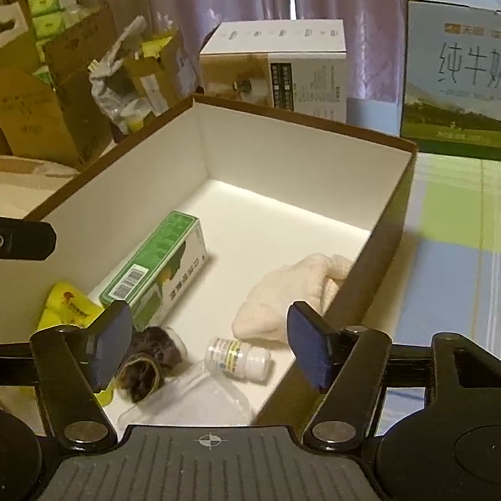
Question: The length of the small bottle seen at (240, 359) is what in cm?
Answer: 4.9 centimeters.

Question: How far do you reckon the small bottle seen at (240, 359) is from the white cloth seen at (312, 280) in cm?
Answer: 7.7 centimeters.

